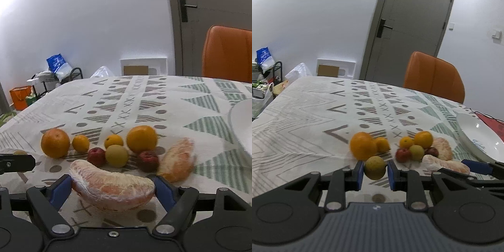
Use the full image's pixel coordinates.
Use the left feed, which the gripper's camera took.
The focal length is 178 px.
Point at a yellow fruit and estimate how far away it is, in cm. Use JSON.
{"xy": [116, 155], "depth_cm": 20.1}
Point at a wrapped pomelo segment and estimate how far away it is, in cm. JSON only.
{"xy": [113, 187], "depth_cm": 11.1}
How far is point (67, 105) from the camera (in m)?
0.387
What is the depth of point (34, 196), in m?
0.078
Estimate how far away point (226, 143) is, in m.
0.202
